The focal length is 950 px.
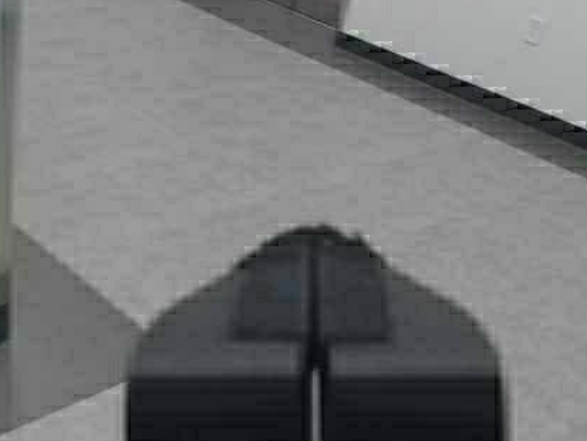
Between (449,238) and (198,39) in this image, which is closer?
(449,238)

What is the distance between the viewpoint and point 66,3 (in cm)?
437.4

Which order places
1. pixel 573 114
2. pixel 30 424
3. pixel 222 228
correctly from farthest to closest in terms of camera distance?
pixel 573 114, pixel 222 228, pixel 30 424

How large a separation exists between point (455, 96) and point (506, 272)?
1598mm

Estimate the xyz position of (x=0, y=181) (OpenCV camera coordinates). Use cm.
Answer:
(-57.4, -7.7, 186.7)

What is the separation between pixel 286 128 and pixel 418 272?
1.039 meters

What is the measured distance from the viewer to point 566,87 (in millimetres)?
3746

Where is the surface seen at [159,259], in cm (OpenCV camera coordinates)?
(-34.2, 10.0, 242.5)

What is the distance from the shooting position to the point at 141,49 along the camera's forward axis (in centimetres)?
395.3

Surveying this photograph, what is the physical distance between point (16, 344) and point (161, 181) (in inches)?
36.81

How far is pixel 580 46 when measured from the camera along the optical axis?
3673 millimetres

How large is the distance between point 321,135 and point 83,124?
83.7cm

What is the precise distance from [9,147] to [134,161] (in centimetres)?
114.0

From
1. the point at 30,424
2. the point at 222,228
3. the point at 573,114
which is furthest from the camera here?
the point at 573,114

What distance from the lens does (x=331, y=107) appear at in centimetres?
368.3

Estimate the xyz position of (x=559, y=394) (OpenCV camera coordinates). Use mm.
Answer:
(609, 400, 2143)

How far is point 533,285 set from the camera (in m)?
2.611

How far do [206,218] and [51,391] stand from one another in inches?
34.79

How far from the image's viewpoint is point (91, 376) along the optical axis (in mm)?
1955

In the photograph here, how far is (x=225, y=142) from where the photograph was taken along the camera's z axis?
3.183 meters

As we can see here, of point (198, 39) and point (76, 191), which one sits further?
point (198, 39)

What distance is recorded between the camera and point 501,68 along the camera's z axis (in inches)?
154.63
